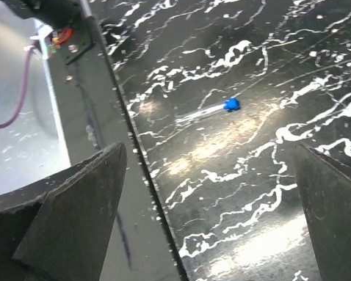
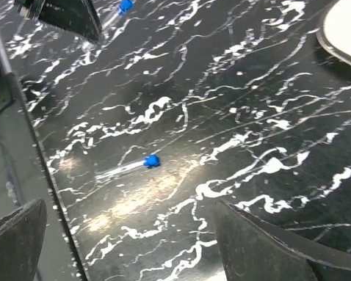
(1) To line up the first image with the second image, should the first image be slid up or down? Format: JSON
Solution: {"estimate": "down"}
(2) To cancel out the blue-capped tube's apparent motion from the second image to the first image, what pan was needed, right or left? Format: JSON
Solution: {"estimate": "right"}
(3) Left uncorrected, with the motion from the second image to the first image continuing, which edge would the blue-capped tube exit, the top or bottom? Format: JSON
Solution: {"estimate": "top"}
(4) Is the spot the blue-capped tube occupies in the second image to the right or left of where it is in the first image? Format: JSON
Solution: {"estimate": "left"}
